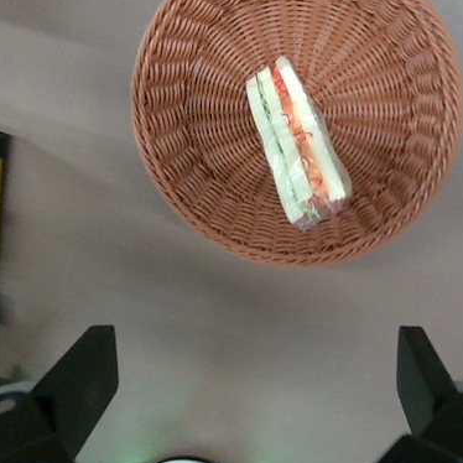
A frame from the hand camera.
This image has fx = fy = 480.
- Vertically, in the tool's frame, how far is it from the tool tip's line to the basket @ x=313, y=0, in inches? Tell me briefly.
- 7 inches up in the tool frame.
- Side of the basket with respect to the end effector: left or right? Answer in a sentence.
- Pretty sure it's right.
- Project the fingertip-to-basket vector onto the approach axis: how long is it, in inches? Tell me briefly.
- Close to 12 inches.
